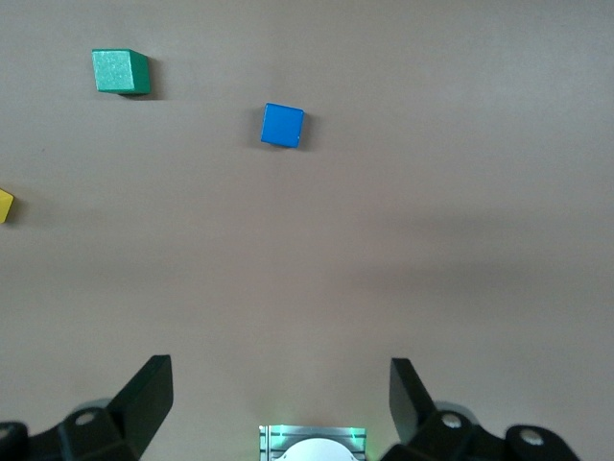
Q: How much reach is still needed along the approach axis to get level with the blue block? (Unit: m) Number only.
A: 0.340
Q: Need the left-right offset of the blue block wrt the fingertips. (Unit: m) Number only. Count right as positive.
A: -0.020
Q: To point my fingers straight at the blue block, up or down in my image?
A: up
